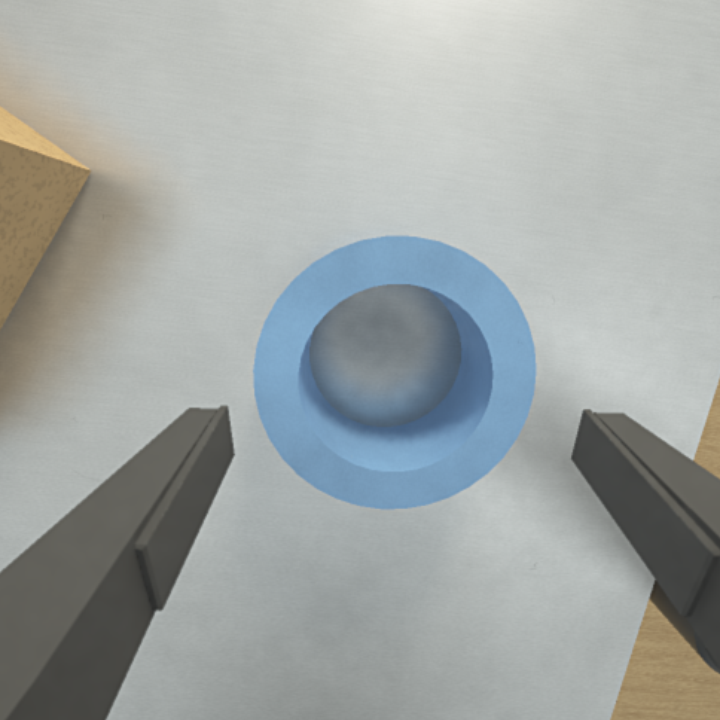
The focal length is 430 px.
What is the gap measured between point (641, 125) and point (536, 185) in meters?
0.053

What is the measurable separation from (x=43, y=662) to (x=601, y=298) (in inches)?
9.13

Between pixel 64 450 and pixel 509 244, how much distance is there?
0.800 ft

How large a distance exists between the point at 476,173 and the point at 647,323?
11.5 cm

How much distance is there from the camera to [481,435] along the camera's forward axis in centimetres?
17.2

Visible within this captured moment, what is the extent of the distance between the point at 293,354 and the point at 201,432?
72mm

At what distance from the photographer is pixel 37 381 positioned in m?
0.212

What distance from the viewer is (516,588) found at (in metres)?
0.246

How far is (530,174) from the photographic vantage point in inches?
7.67

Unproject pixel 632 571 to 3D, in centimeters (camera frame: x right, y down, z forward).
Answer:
(15.9, 12.2, 24.6)

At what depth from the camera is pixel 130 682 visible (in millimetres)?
255

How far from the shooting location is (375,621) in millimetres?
249

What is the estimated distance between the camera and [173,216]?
0.196m

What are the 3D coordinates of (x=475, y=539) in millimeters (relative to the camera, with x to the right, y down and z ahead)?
(65, 100, 238)

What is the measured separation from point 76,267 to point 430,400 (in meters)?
0.180

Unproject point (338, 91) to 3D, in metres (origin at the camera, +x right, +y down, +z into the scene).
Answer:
(-0.009, -0.117, 0.185)

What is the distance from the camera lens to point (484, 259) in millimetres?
203

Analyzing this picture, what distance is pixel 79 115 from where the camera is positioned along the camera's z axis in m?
0.185
